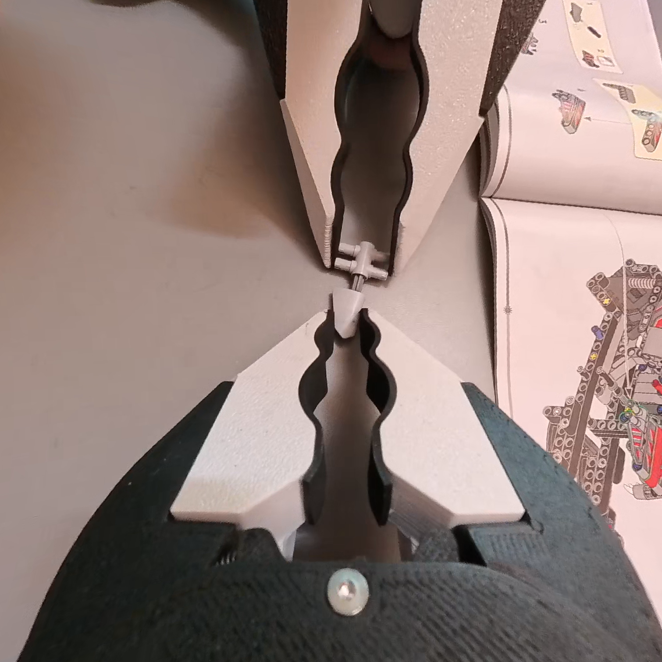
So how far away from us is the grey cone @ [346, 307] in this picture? approximately 6.0 in
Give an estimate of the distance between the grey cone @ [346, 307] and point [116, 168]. approximately 5.0 in
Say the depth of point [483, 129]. approximately 7.3 in
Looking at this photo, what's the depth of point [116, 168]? approximately 6.8 in
